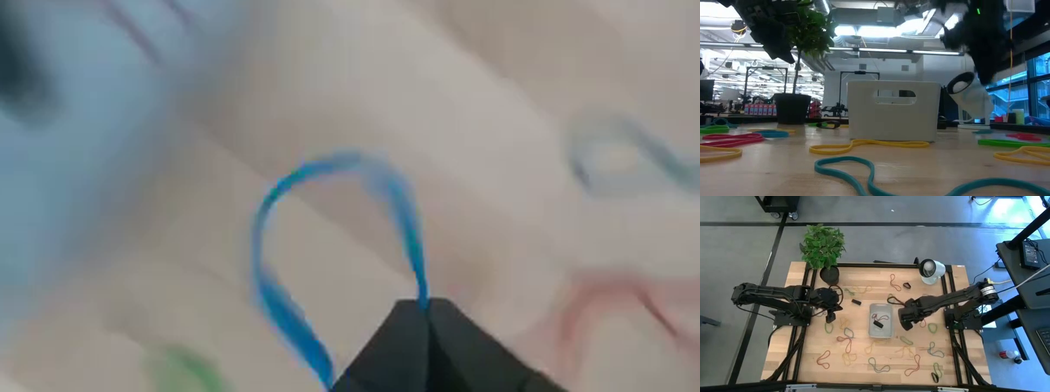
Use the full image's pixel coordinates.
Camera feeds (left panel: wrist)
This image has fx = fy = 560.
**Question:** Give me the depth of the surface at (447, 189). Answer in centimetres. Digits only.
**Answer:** 25.0

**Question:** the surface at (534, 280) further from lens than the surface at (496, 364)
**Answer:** yes

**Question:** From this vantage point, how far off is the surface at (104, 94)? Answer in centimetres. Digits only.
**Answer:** 23.8

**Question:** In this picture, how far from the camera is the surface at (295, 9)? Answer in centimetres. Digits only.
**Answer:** 24.2

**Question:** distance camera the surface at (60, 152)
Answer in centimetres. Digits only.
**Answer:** 23.9

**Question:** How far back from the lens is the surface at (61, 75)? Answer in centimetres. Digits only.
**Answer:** 23.7

